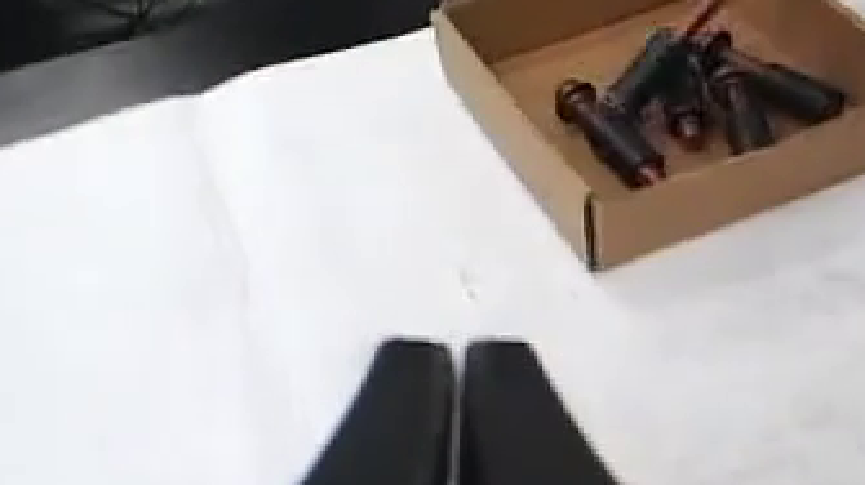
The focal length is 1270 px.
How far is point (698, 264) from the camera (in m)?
0.486
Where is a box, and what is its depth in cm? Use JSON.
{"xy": [579, 16], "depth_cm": 61.3}
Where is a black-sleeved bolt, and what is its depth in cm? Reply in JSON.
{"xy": [613, 138], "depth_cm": 53.6}
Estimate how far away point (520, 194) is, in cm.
52.8
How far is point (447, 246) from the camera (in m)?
0.509
